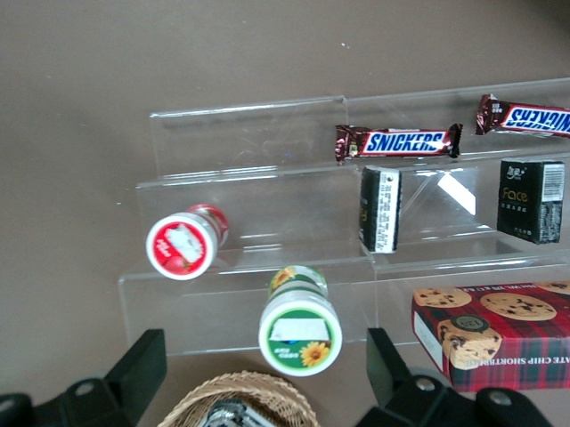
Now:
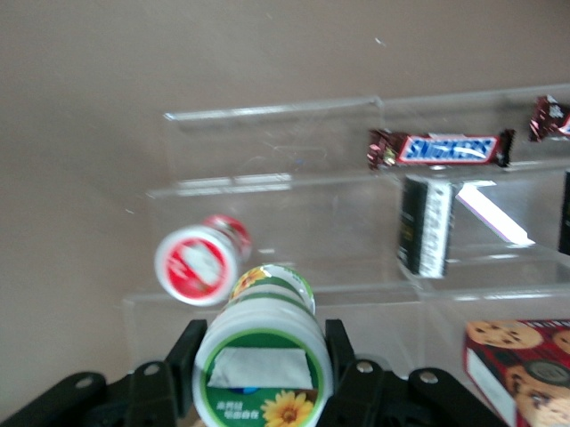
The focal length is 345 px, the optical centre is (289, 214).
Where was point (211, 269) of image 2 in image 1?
[193, 248]
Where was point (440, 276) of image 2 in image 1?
[391, 251]
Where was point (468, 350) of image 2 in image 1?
[414, 313]
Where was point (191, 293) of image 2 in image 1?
[175, 269]
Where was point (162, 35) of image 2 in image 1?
[145, 39]
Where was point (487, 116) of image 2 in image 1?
[441, 113]
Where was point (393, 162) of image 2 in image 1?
[356, 154]
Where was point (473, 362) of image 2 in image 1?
[417, 322]
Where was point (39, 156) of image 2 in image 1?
[31, 153]
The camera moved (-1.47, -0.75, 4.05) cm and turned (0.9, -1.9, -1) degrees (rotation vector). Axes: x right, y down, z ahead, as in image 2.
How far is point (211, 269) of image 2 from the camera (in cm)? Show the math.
Match in image 1: (193, 248)
Lens distortion: small
Without the rotation = (193, 248) rotated by (-0.9, 1.9, 1) degrees = (204, 252)
Parallax in y = 252 - 269 = -17 px
Pixels from centre = 252 - 214 = 38 px
Depth = (focal length · move down - pixels from centre · move ahead) / parallax = (345 · (-0.75) - 38 · 4.05) / (-17) = (-258.75 - 153.9) / (-17) = -412.65 / (-17) = 24.3 cm
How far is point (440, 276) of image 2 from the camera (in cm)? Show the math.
Match in image 1: (391, 251)
Lens distortion: small
Without the rotation = (391, 251) rotated by (-0.9, 1.9, 1) degrees = (403, 259)
Parallax in x = 403 - 440 = -37 px
Pixels from centre = 403 - 289 = 114 px
Depth = (focal length · move right - pixels from centre · move ahead) / parallax = (345 · (-1.47) - 114 · 4.05) / (-37) = (-507.15 - 461.7) / (-37) = -968.85 / (-37) = 26.2 cm
